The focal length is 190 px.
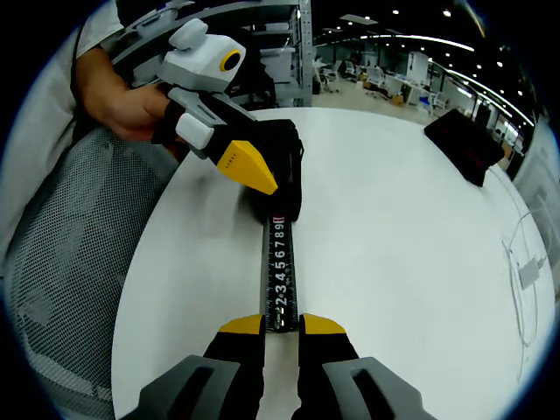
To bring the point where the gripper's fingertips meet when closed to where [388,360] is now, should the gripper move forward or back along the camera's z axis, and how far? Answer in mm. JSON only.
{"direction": "back", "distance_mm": 26}

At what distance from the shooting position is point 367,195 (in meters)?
0.207

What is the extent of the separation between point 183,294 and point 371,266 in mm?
174

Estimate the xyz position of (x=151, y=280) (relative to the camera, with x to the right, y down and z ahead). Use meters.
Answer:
(-0.134, 0.059, 0.149)

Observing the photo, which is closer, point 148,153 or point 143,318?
point 143,318

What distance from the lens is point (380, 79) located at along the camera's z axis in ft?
9.298

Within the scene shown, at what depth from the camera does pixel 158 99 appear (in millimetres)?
124

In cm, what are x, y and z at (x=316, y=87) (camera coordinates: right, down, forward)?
(62.5, -252.7, 273.5)

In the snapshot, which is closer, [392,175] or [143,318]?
[143,318]

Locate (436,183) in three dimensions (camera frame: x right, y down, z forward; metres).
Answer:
(0.253, -0.065, 0.223)

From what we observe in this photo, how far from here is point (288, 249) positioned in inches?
5.96

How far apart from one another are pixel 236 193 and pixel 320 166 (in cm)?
11.8

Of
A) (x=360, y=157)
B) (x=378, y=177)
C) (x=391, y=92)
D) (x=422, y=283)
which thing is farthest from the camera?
(x=391, y=92)

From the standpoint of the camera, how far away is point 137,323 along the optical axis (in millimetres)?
119

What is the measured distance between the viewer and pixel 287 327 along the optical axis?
10.9 cm

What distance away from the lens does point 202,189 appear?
226 millimetres

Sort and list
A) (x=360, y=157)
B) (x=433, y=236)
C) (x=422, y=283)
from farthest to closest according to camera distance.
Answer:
(x=360, y=157) → (x=433, y=236) → (x=422, y=283)

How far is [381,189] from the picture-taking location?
0.698 ft

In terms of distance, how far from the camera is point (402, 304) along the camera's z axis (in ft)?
0.418

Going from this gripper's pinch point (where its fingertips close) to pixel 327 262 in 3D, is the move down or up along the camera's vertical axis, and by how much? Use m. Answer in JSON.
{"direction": "up", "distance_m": 0.027}

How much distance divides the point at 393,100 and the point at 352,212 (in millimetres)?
4088

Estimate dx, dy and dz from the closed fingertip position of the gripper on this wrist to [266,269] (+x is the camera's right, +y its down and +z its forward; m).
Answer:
(-0.017, -0.026, 0.015)

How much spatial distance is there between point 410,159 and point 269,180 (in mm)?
278

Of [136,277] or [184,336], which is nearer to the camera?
[184,336]

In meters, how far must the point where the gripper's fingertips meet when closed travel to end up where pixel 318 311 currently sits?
0.027

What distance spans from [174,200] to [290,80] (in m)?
1.146

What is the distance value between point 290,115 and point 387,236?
0.355 metres
